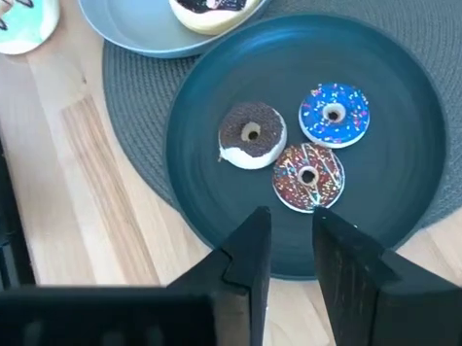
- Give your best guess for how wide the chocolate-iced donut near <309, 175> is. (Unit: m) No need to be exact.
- 0.05 meters.
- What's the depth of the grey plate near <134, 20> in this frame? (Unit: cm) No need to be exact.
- 29 centimeters.
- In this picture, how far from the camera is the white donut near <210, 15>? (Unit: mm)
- 251 millimeters.
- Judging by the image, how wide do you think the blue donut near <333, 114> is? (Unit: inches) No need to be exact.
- 2 inches.
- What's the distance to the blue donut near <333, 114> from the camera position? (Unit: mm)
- 228 millimeters.
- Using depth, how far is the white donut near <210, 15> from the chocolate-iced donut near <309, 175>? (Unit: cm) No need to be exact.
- 15 centimeters.
